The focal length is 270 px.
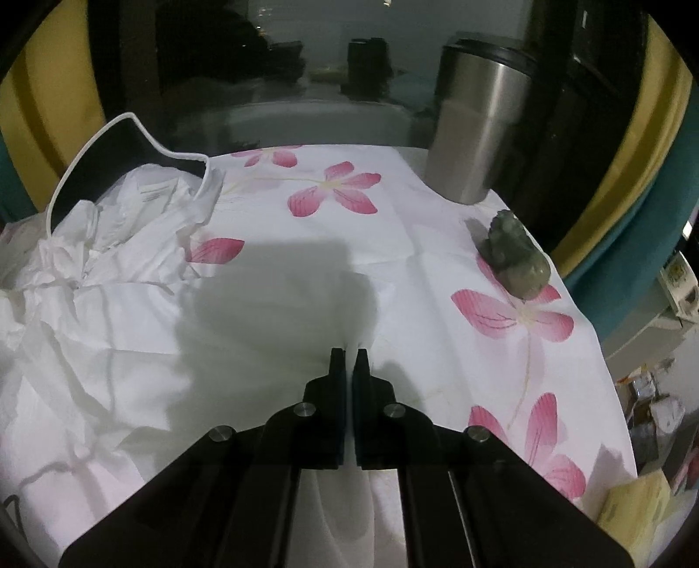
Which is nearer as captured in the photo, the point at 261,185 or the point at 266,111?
the point at 261,185

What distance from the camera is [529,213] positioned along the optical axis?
0.576 metres

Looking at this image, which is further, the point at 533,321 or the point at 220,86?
the point at 220,86

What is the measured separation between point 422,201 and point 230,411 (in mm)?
225

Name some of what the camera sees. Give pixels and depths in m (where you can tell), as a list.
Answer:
- small grey-green stone figurine (515, 258): 0.162 m
- steel tumbler (475, 131): 0.183 m
- garment (109, 349)

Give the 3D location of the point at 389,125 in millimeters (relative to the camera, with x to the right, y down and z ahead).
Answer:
(92, -365, 512)

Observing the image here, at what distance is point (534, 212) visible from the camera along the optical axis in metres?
0.568

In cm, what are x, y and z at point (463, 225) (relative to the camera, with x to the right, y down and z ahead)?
(10.1, -5.7, 21.7)

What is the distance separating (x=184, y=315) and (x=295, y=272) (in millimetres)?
76

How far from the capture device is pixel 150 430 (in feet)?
0.317

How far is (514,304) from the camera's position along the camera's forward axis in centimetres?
16.4

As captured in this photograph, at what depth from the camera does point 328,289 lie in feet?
0.525

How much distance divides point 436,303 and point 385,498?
0.377ft

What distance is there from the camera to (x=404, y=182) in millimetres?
254

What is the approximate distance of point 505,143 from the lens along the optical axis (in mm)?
188

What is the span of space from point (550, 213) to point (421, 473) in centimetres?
73.8

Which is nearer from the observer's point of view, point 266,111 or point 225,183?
point 225,183

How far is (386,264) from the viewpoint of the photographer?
0.179 metres
